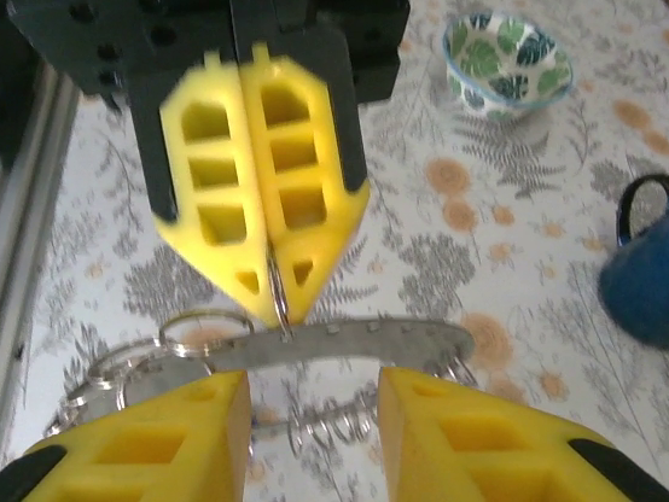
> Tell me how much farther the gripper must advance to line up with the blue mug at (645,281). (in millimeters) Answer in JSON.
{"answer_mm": 198}
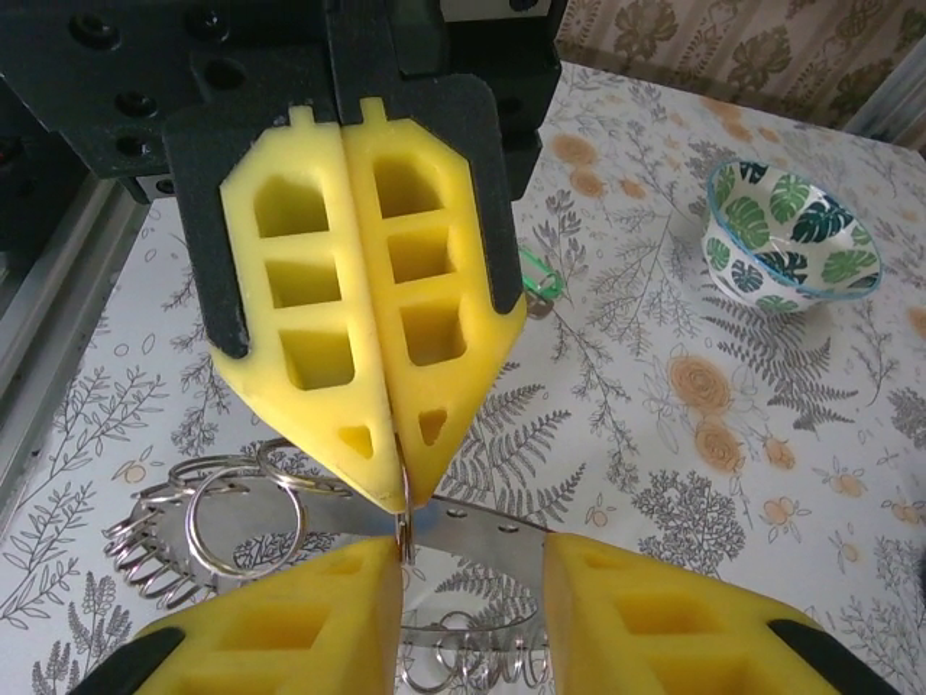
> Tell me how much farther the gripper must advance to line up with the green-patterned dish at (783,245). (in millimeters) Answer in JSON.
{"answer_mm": 332}
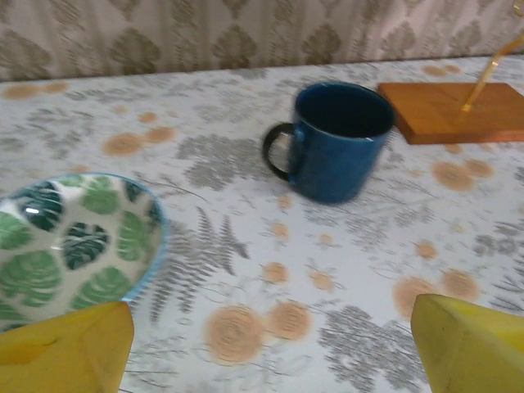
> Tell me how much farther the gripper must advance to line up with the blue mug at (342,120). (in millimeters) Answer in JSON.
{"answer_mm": 248}
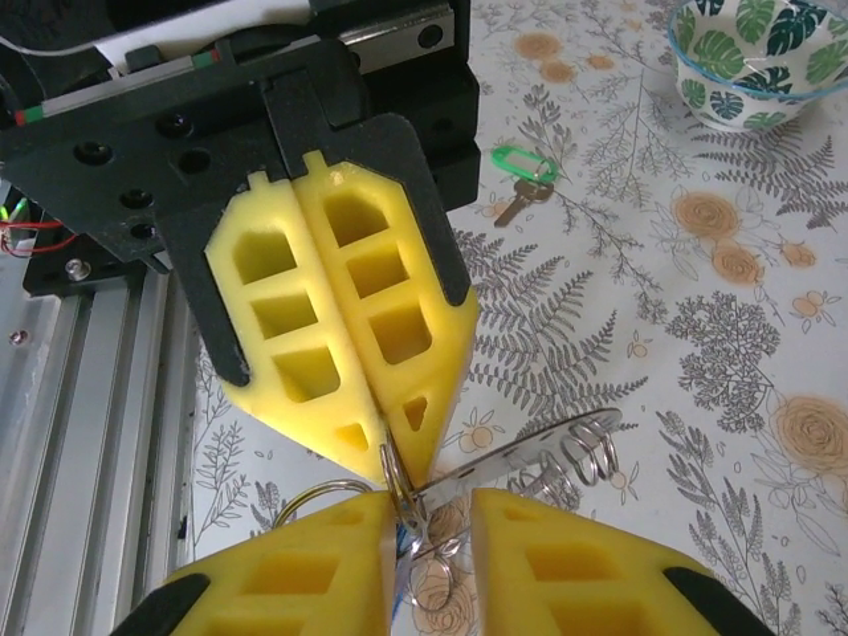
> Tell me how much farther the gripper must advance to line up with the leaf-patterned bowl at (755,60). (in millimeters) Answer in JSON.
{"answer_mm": 361}
